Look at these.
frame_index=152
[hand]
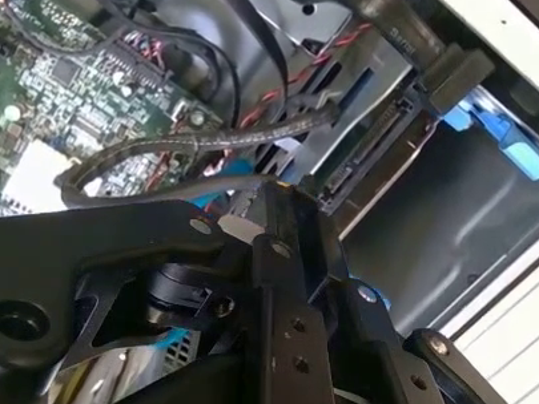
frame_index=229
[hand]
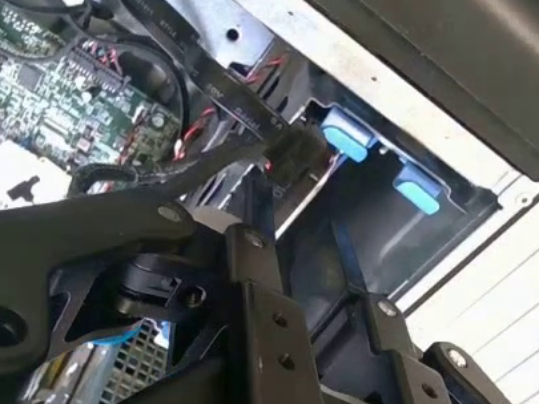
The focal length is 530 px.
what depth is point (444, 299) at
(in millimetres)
386 millimetres

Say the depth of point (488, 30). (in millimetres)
139 millimetres

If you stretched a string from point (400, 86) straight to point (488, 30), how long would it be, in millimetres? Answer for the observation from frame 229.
26 millimetres

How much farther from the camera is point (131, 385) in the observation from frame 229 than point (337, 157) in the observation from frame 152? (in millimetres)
74 millimetres

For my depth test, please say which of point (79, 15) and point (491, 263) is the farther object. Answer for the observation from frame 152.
point (79, 15)

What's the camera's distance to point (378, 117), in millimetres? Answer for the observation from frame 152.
170 millimetres

